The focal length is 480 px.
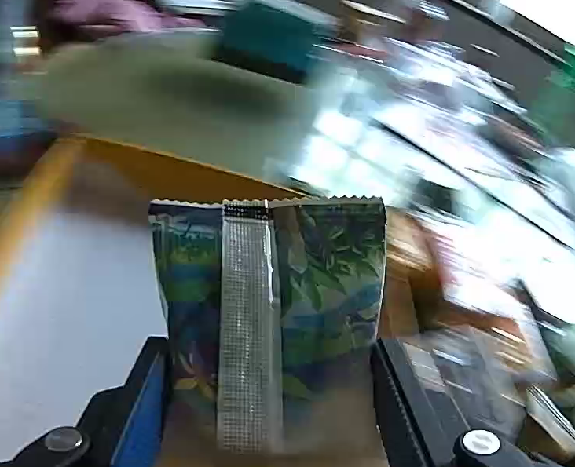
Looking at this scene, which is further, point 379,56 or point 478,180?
point 379,56

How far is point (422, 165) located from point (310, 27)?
0.214 m

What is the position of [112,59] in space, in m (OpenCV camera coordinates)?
(-0.197, -0.198, 0.498)

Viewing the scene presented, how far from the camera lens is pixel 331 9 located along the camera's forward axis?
65.28 inches

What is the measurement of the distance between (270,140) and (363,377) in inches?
15.87

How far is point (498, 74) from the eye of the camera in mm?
1547

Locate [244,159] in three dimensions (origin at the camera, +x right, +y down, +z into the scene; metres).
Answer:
(-0.040, -0.069, 0.451)

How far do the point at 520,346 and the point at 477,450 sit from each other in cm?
29.0

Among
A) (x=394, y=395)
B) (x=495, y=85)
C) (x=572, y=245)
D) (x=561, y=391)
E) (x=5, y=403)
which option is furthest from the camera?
(x=495, y=85)

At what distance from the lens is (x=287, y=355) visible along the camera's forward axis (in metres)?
0.109

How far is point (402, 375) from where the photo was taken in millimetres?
103

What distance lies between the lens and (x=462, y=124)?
2.360ft

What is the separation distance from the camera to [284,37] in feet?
1.788

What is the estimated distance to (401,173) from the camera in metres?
0.526

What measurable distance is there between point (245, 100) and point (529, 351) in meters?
0.393

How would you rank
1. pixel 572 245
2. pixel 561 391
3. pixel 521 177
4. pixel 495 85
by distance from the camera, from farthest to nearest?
1. pixel 495 85
2. pixel 521 177
3. pixel 572 245
4. pixel 561 391

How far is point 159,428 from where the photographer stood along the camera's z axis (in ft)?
0.322

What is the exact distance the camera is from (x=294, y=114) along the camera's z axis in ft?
1.816

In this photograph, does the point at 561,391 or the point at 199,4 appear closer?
the point at 561,391

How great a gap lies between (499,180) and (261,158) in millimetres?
347

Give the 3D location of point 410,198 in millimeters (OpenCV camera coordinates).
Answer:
(117, -33, 449)

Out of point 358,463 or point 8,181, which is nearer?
point 358,463

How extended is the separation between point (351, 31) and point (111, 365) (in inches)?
33.18
